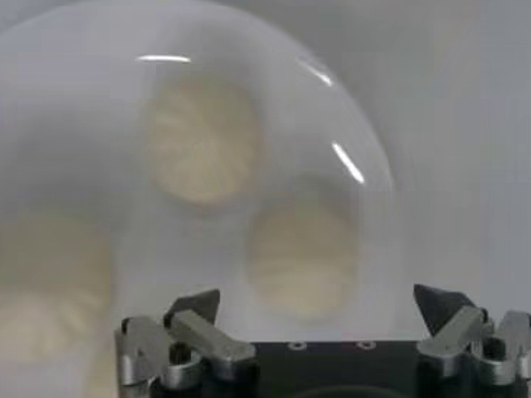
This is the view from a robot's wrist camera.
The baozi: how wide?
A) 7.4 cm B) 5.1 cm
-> A
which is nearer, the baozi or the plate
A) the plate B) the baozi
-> A
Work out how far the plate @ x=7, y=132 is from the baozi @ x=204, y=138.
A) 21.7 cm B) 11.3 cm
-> B
